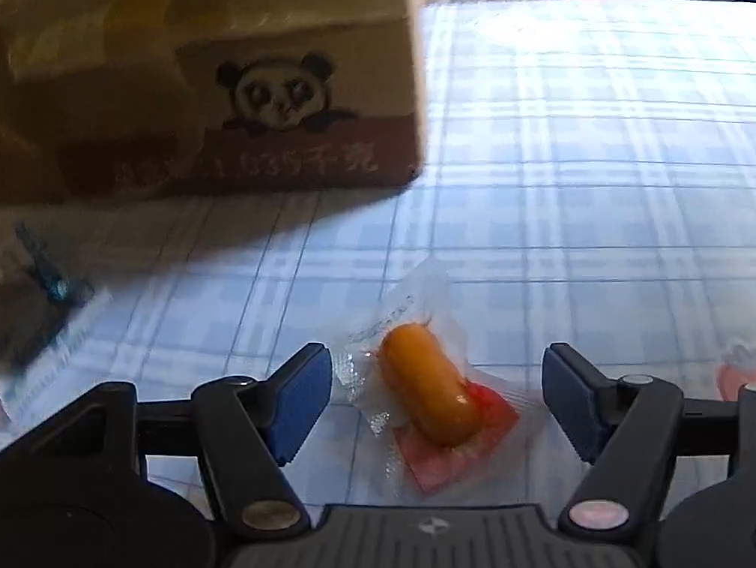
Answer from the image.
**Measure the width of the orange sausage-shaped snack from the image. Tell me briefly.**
The breadth of the orange sausage-shaped snack is about 2.0cm.

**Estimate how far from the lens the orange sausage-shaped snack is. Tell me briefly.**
Relative to the camera, the orange sausage-shaped snack sits at a depth of 16.1cm.

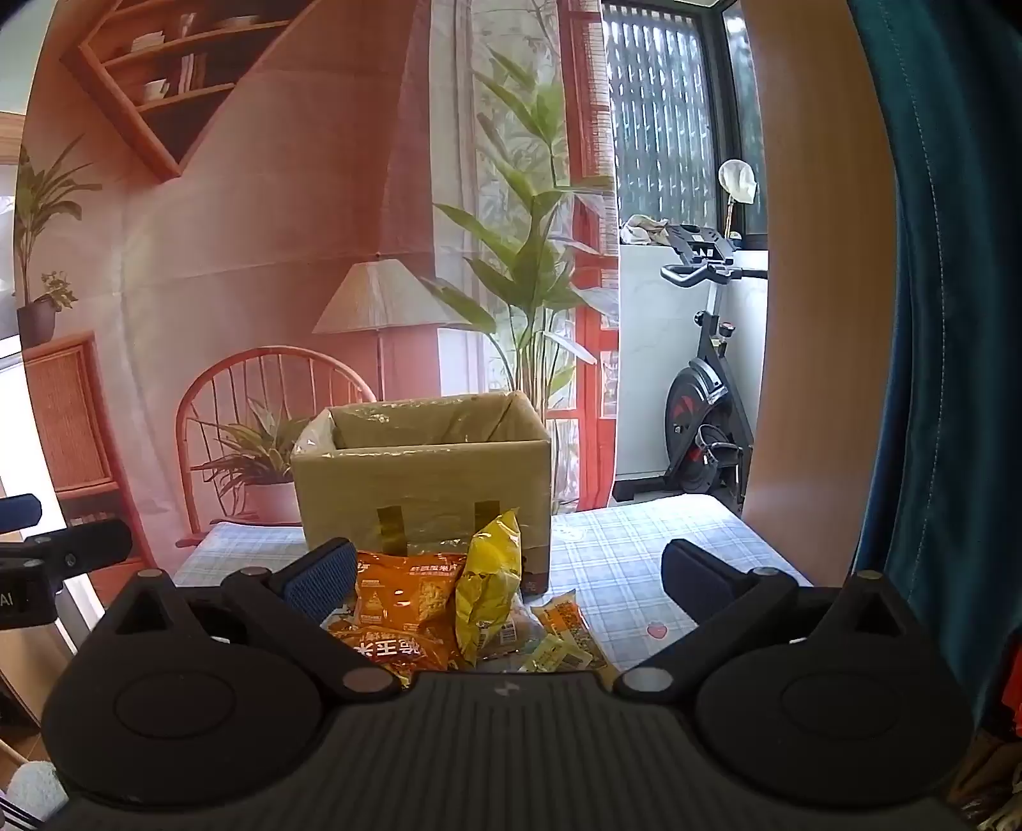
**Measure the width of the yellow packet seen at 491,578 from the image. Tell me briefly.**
The breadth of the yellow packet seen at 491,578 is about 5.5cm.

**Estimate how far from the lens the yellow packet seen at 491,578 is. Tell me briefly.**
Relative to the camera, the yellow packet seen at 491,578 sits at a depth of 44.3cm.

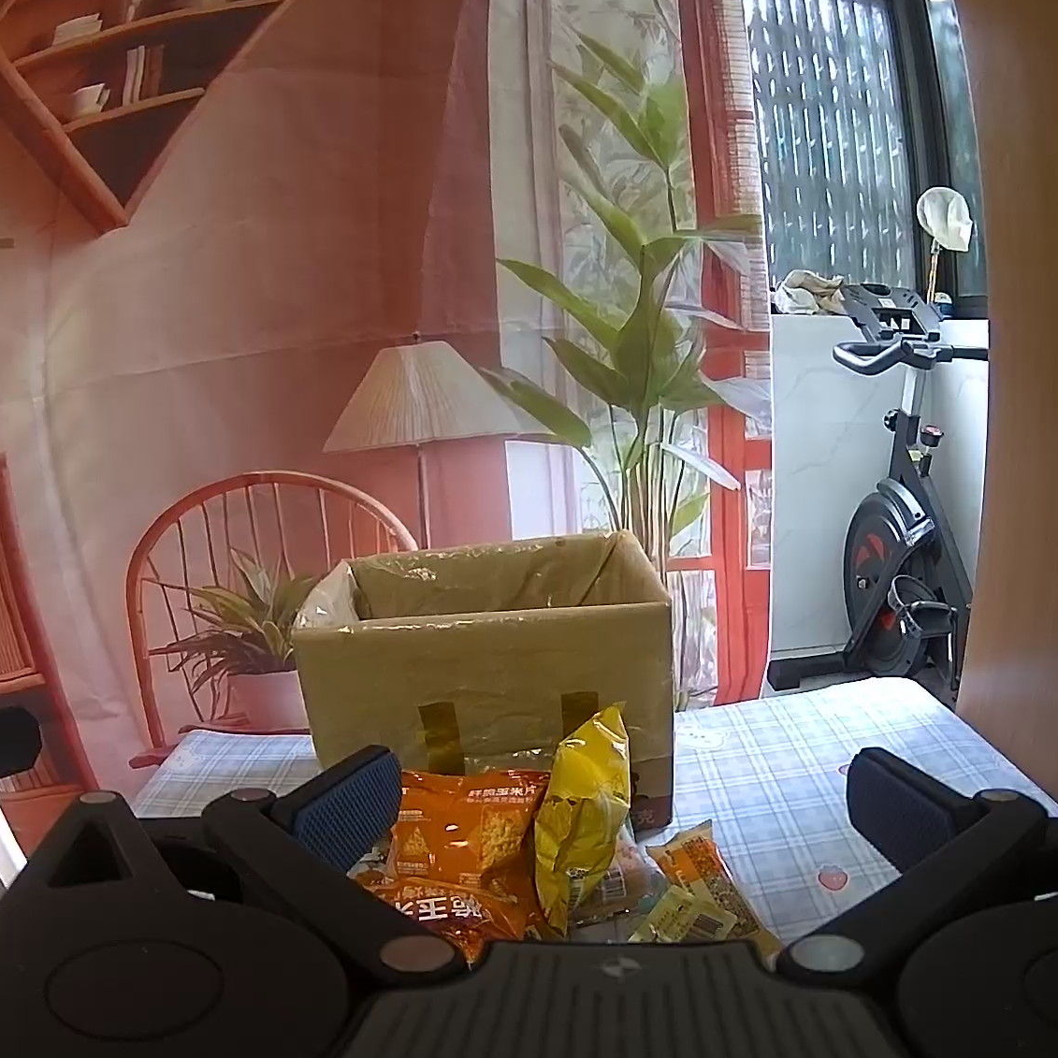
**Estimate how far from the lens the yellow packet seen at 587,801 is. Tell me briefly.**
Relative to the camera, the yellow packet seen at 587,801 sits at a depth of 44.3cm.

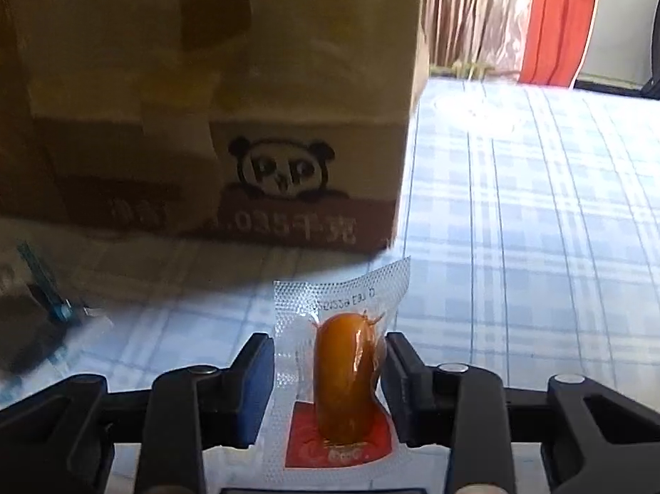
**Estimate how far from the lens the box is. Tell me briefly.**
Relative to the camera, the box sits at a depth of 19.2cm.

